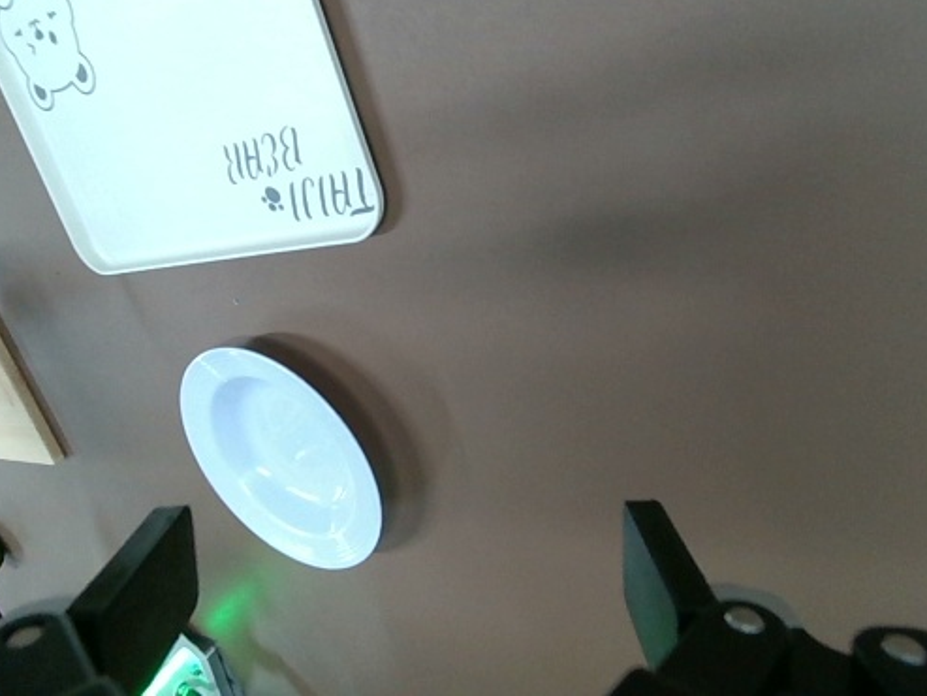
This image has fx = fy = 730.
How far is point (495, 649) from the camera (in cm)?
61.3
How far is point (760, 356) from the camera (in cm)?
39.0
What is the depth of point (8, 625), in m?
0.104
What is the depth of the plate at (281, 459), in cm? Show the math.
True size ~ 21.9 cm
Edge pixels: (188, 365), (373, 550)
Apparent size = sqrt((373 - 188)**2 + (550 - 365)**2) = 262 px
Distance from the camera = focal length * true size / apparent size = 730 * 21.9 / 262 = 61.0 cm
